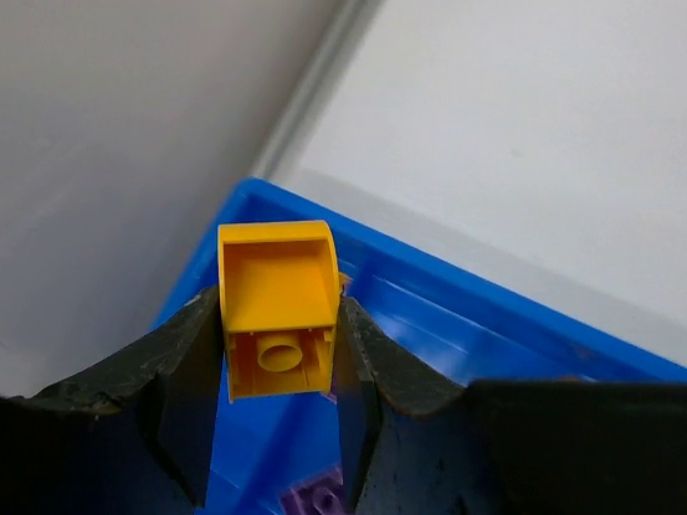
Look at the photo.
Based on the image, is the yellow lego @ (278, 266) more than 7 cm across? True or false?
False
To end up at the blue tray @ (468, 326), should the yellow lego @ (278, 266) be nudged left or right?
Right
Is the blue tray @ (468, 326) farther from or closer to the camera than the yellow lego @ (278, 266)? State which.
Farther
